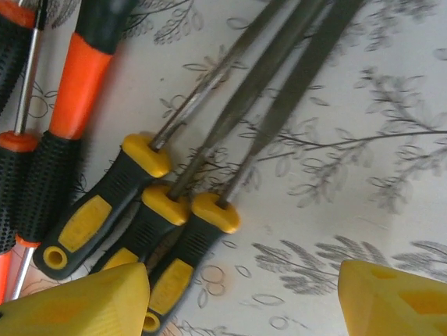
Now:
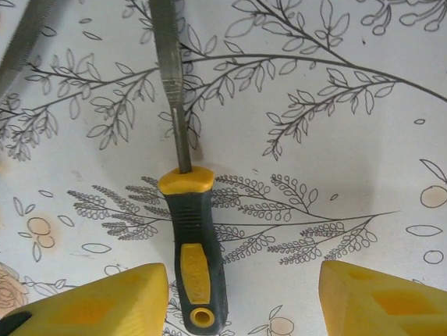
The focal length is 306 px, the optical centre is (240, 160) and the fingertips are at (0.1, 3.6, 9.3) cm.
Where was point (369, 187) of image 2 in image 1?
out of view
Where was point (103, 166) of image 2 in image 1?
[297, 223]
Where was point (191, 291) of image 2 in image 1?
out of view
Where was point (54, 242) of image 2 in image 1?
[224, 290]
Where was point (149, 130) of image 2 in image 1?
[355, 193]
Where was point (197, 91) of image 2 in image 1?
[414, 161]
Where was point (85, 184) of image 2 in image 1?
[273, 238]
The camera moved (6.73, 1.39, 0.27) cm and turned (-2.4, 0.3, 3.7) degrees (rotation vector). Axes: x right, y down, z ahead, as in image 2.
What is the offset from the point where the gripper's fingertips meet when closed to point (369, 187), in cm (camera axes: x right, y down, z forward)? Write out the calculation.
Match in image 1: out of view, so can't triangulate
Depth: about 9.8 cm
Right of the camera = (x - centre x) * depth / focal length = (369 - 240) * 9.8 / 306 = 4.1 cm
Down from the camera = (y - centre y) * depth / focal length = (187 - 160) * 9.8 / 306 = 0.9 cm
Offset = (right, down, depth) - fingertips = (4.1, 0.9, 9.8) - (0.1, 3.6, 9.3) = (4.0, -2.7, 0.5) cm
If I closed now, would that point be between the fingertips? no
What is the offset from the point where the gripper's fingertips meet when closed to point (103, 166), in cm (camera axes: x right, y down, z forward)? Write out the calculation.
Match in image 1: (297, 223)
Lens distortion: small
Corrected for the turn = (297, 223) rotated by (2.4, -0.3, -3.7) degrees = (298, 206)
Disparity in x = 298 - 103 = 195 px
Pixels from centre = 298 - 240 = 58 px
Depth = (focal length * move right - pixels from centre * move ahead) / disparity = (306 * 6.73 - 58 * 0.27) / 195 = (2059.38 - 15.66) / 195 = 2043.72 / 195 = 10.5 cm
Right of the camera = (x - centre x) * depth / focal length = (103 - 240) * 10.5 / 306 = -4.7 cm
Down from the camera = (y - centre y) * depth / focal length = (166 - 160) * 10.5 / 306 = 0.2 cm
Offset = (right, down, depth) - fingertips = (-4.7, 0.2, 10.5) - (0.1, 3.6, 9.3) = (-4.8, -3.4, 1.2) cm
If I closed now, would that point be between the fingertips? no
